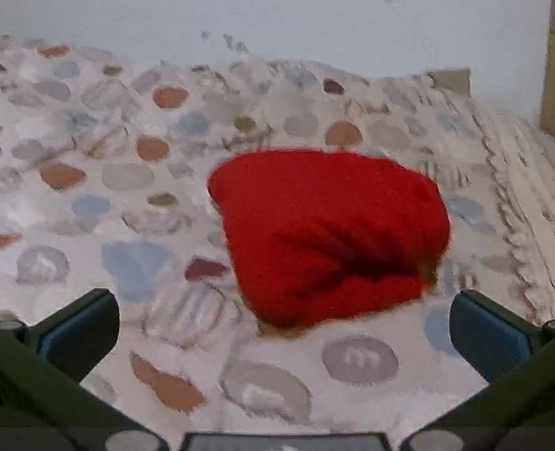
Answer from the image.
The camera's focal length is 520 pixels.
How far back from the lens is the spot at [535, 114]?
1.661 meters.
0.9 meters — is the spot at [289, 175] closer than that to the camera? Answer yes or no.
Yes.
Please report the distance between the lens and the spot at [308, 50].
1.630 meters.
